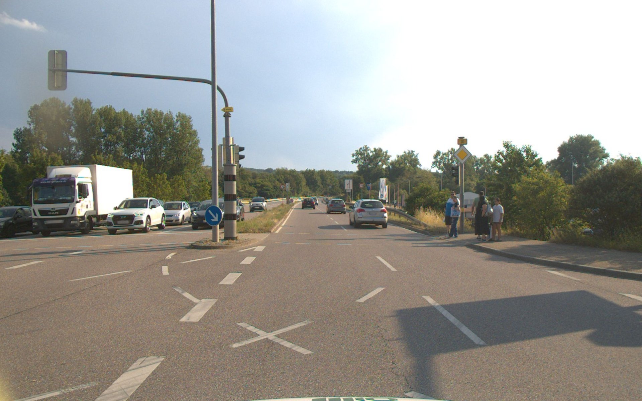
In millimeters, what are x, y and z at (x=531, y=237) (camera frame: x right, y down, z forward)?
(7749, 1439, 20348)

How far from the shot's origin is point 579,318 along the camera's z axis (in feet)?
22.8

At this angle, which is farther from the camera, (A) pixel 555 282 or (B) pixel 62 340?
(A) pixel 555 282

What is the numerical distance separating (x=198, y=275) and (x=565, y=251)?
9555 mm

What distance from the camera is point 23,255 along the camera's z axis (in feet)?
51.7

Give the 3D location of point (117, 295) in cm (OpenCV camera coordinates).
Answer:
(-319, 143, 825)

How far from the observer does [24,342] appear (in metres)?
5.59

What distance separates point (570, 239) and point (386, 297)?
10.8 m

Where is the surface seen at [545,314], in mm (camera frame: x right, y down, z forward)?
(2937, 1498, 7243)

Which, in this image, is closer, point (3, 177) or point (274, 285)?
point (274, 285)

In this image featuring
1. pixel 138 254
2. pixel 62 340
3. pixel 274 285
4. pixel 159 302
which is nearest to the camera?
pixel 62 340

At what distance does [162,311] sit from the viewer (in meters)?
7.25

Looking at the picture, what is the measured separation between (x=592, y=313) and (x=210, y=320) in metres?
5.14

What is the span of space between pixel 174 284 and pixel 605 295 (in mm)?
7196

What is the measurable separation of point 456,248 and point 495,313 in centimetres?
974

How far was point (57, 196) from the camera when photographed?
2716 centimetres

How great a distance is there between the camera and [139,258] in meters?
13.6

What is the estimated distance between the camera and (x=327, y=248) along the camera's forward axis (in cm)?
1666

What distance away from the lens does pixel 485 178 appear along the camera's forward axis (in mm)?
27568

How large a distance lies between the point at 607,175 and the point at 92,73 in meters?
16.9

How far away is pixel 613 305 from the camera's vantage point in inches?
310

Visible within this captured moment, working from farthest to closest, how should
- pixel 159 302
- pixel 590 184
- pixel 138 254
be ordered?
pixel 590 184, pixel 138 254, pixel 159 302

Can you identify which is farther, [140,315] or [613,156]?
[613,156]
